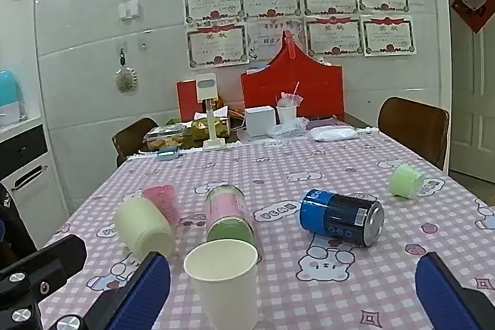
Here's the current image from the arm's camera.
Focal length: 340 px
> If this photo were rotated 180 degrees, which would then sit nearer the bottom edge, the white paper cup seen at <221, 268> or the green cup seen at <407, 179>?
The green cup
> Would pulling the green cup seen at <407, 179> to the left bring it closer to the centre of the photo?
Yes
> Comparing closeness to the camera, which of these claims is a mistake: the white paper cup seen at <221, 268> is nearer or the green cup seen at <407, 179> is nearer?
The green cup is nearer
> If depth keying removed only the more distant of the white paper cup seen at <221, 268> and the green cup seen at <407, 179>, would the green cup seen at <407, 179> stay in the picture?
No
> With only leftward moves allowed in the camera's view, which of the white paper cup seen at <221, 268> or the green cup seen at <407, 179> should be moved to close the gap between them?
The green cup
